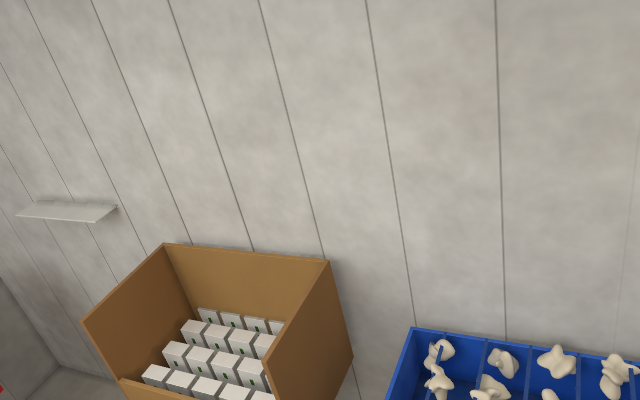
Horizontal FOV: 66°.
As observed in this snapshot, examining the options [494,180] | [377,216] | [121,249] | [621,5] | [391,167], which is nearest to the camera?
[621,5]

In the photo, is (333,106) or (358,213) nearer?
(333,106)

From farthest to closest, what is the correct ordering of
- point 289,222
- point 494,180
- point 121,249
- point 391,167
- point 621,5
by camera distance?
point 121,249
point 289,222
point 391,167
point 494,180
point 621,5

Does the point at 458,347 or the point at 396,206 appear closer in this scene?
the point at 396,206

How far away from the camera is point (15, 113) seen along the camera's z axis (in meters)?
2.03

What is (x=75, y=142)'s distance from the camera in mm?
1972

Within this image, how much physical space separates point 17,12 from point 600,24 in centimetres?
179.2

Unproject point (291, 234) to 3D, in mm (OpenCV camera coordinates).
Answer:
(-101, 123, 1758)

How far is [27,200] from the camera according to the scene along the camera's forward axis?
2.36 metres

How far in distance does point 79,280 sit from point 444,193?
2039mm

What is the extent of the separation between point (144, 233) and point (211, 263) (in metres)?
0.40

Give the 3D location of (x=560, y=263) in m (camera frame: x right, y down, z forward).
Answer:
(0.674, 0.178, 1.386)

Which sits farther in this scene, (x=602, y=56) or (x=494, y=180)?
(x=494, y=180)

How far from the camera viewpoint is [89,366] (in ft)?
10.34

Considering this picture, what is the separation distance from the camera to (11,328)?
9.942ft

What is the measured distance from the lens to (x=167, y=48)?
1.53m

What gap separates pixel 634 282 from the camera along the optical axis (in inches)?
52.23

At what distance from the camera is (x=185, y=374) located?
1.81 meters

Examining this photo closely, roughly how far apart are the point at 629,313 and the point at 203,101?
1.41 m

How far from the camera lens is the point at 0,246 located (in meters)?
2.74

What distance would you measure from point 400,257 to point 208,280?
32.34 inches

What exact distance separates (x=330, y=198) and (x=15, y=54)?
1.30 meters

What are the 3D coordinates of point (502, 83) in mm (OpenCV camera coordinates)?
(438, -279, 1186)
